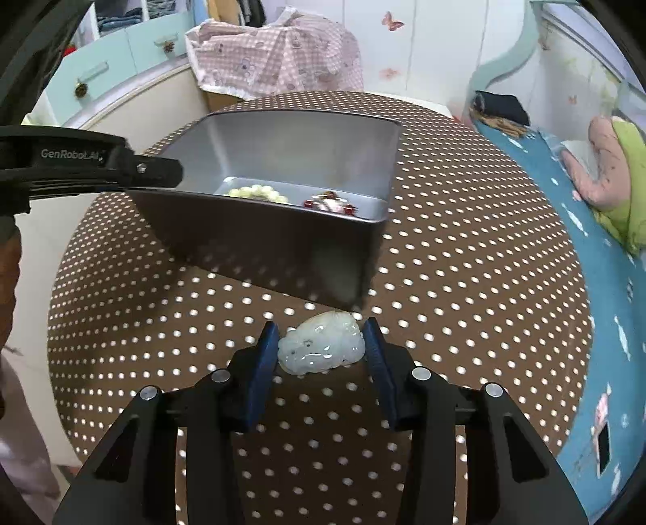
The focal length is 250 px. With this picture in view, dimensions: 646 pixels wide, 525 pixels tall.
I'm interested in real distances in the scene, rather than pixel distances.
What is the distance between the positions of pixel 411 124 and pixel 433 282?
23.3cm

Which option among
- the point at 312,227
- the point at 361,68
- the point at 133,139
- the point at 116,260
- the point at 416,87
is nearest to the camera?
the point at 312,227

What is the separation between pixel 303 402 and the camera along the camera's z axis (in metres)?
0.11

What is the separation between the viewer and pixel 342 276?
10.9cm

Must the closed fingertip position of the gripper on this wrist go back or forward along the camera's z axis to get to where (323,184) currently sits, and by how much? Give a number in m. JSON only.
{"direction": "forward", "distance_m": 0.056}

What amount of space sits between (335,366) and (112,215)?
27.8 centimetres

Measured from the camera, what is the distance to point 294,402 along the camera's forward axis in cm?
11.0

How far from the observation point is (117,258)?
16.9 centimetres

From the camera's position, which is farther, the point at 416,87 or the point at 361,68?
the point at 416,87

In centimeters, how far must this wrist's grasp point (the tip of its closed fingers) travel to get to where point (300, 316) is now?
1.6

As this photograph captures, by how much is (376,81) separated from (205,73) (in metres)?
1.01

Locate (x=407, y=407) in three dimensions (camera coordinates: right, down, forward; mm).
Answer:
(26, 41, 62)

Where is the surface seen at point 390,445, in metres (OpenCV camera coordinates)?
(0.034, 0.084, 0.094)

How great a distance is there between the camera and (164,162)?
120mm

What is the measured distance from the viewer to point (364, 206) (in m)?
0.17

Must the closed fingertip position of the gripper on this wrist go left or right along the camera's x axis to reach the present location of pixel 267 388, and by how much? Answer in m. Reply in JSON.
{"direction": "left", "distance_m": 0.020}

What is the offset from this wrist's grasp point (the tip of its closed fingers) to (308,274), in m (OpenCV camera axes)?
(-0.006, -0.034, -0.012)

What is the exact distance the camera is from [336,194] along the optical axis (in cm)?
18.0

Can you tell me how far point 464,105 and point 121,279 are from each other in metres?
1.76

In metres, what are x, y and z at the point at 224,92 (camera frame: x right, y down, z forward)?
(-0.376, -0.708, 0.766)

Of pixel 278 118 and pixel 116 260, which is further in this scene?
pixel 116 260

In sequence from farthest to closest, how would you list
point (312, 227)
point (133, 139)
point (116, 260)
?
point (133, 139) → point (116, 260) → point (312, 227)

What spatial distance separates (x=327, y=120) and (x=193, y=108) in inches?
41.34

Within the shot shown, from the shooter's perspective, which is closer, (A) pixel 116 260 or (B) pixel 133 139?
(A) pixel 116 260

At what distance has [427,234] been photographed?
0.16m

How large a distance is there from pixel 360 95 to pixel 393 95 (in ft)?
4.05

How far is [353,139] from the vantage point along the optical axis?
146 millimetres
